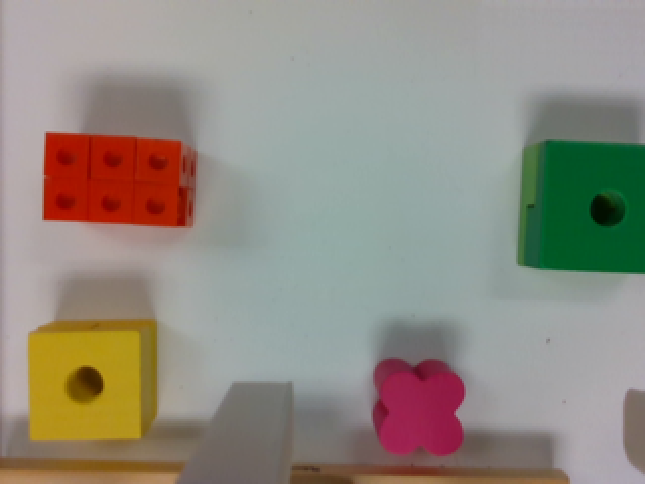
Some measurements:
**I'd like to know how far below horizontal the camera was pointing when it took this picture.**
87°

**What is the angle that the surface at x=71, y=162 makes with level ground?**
2°

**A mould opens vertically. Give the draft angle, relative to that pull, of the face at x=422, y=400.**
89°

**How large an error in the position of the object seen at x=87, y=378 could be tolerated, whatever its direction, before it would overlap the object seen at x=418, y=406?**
10.6 cm

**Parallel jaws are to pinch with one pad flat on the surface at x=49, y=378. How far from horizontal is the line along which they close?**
87°

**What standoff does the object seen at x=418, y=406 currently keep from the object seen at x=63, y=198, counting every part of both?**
15.1 cm

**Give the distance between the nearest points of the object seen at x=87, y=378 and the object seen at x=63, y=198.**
4.9 cm

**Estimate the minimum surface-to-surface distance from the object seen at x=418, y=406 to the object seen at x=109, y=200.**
13.4 cm

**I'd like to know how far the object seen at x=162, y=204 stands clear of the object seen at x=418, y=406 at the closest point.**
11.6 cm

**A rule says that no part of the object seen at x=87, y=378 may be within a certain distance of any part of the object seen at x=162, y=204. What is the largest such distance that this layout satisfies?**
4.9 cm

